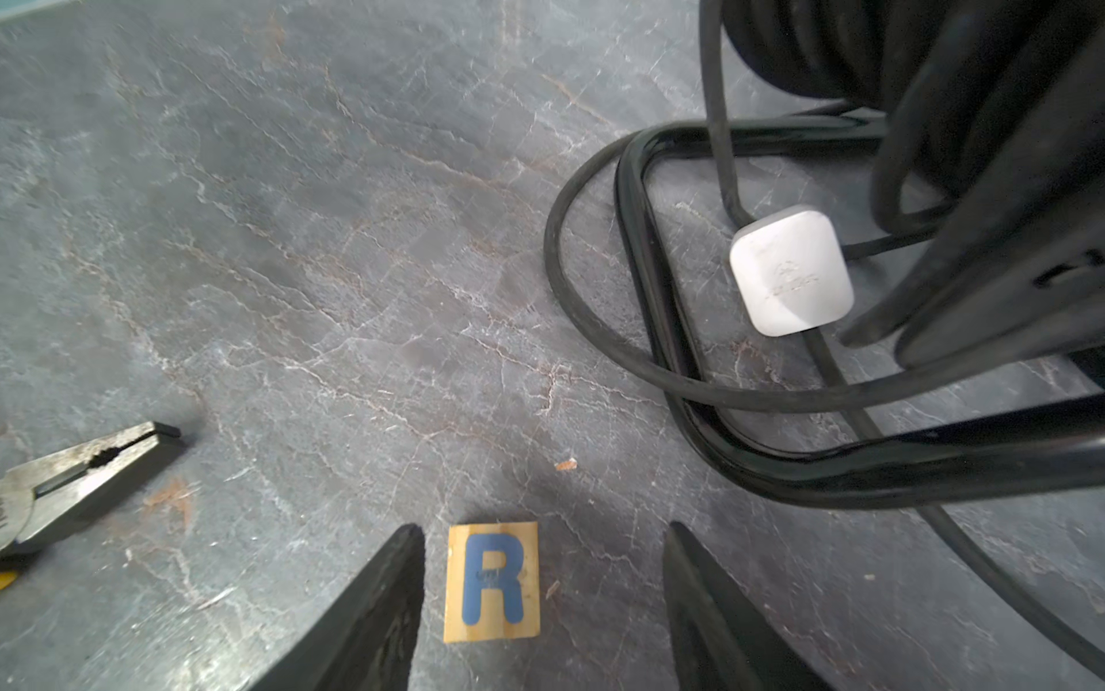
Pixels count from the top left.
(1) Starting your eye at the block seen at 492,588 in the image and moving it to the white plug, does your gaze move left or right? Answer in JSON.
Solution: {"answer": "right"}
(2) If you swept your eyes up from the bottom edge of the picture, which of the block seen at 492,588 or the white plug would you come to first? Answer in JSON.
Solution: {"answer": "the block"}
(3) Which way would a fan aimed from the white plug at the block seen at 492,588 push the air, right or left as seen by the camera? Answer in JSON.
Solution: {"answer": "left"}
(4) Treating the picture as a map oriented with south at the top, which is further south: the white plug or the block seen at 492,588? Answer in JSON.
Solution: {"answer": "the white plug"}
